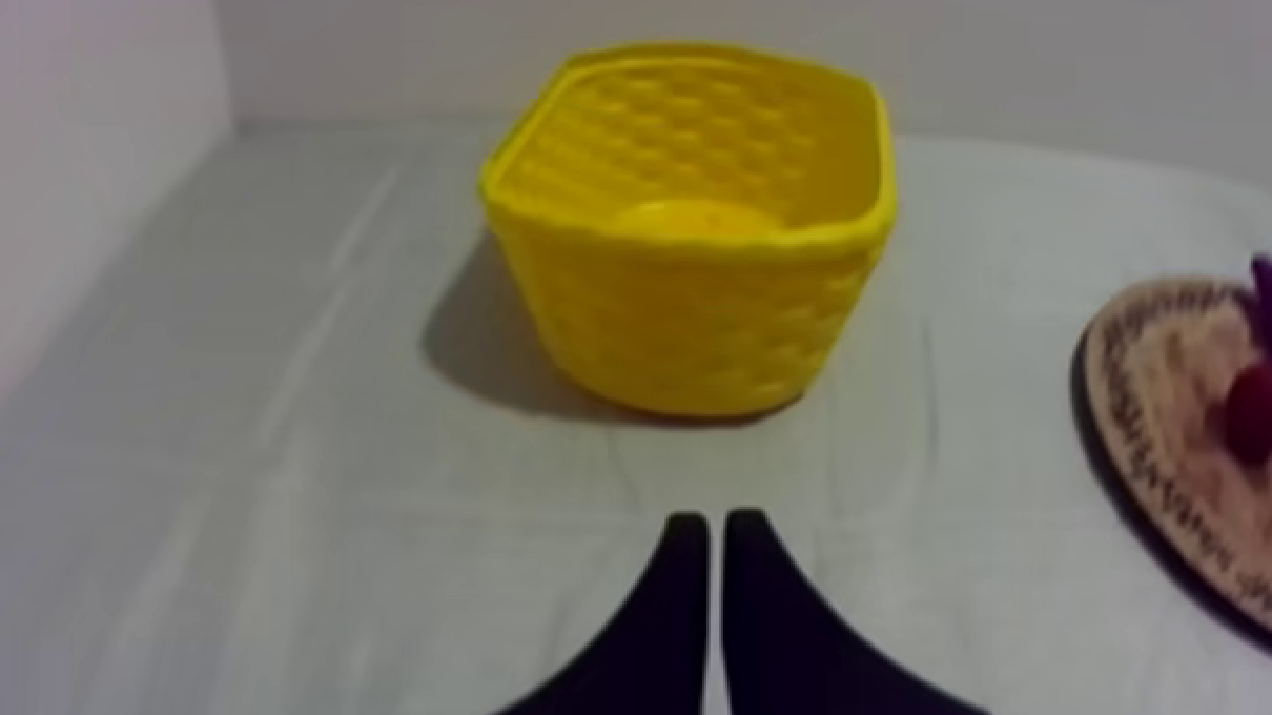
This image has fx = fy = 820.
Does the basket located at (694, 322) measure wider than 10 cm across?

yes

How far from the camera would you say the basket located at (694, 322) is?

about 13.7 in

